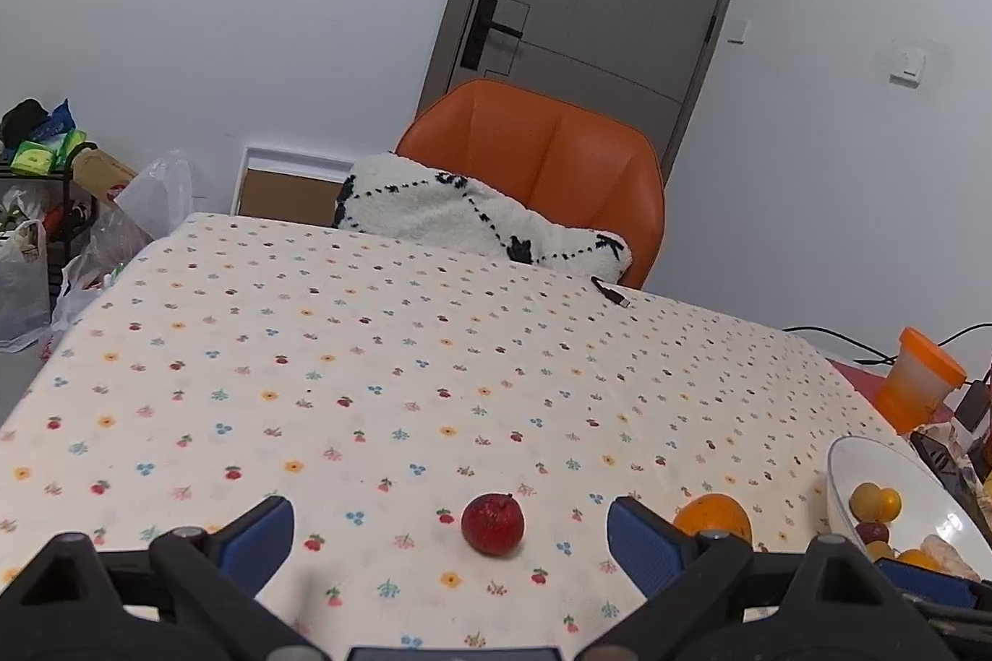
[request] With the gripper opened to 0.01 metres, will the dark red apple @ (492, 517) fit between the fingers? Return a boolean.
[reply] False
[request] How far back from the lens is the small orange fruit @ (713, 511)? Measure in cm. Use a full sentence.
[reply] From the lens, the small orange fruit @ (713, 511) is about 21.3 centimetres away.
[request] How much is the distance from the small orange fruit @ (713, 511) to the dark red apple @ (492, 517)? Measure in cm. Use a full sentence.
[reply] Measured in 3D, the distance from the small orange fruit @ (713, 511) to the dark red apple @ (492, 517) is 10.0 centimetres.
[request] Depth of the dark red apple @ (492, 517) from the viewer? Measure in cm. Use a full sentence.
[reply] The estimated depth of the dark red apple @ (492, 517) from the camera is 20.5 centimetres.
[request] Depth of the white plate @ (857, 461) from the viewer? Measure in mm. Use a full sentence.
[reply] From the lens, the white plate @ (857, 461) is about 308 millimetres away.
